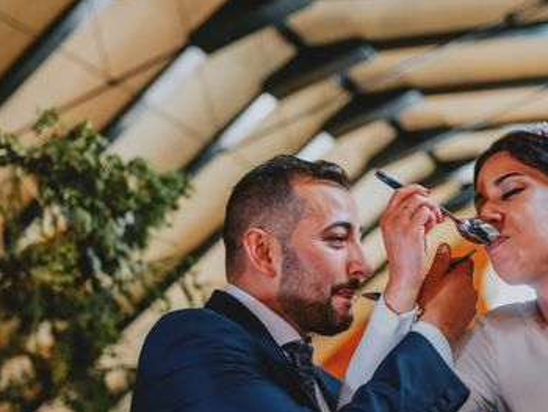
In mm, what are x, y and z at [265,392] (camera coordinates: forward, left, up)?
(1311, 12, -246)

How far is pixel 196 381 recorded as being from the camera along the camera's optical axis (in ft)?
4.42

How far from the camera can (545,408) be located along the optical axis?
5.52ft

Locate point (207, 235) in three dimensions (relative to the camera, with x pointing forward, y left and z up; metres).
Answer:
(10.37, 0.68, -0.31)

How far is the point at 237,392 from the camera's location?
131cm

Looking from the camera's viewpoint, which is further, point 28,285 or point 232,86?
point 232,86

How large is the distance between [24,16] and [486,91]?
465 centimetres

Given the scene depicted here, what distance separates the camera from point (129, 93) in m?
7.79

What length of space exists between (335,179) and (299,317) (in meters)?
0.26

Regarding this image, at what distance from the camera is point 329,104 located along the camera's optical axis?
32.0 feet

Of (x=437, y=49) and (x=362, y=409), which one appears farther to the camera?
(x=437, y=49)

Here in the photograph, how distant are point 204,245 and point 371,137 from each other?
8.77ft

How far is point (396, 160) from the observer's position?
11064 millimetres

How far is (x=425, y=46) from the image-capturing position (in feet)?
27.1

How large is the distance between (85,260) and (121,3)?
455 cm

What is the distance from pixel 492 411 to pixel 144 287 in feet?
4.86

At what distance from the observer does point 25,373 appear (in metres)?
3.84

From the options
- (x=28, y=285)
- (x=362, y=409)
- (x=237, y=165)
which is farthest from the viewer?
(x=237, y=165)

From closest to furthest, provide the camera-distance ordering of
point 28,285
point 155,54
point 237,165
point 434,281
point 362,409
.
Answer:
point 362,409 < point 434,281 < point 28,285 < point 155,54 < point 237,165

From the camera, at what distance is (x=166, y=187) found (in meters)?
3.03

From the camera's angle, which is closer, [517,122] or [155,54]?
[155,54]

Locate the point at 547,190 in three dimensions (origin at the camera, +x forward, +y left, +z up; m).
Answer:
(1.79, -0.49, 0.03)

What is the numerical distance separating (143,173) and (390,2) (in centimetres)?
513
